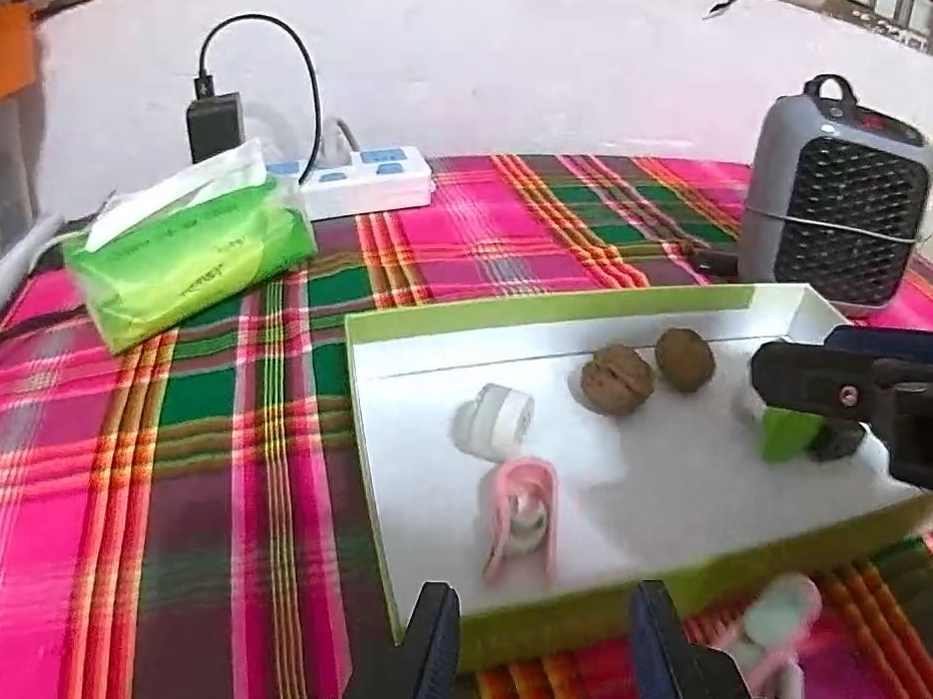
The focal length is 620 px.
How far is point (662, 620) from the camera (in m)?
0.10
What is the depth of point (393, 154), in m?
0.43
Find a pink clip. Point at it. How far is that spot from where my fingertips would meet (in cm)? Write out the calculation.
Where the fingertips would meet: at (541, 603), depth ≈ 13.1 cm
Pink clip: at (522, 487), depth ≈ 20.9 cm
Ahead = object depth − fingertip depth = 20.9 − 13.1 = 7.8 cm
Right of the fingertips ≈ -0.6 cm
Down from the fingertips ≈ -2.0 cm
Distance = √(ahead² + right² + down²) = √(7.8² + (-0.6)² + (-2.0)²) = 8.1 cm
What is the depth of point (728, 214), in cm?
47.2
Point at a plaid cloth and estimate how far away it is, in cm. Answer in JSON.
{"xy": [138, 550], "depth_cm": 19.0}
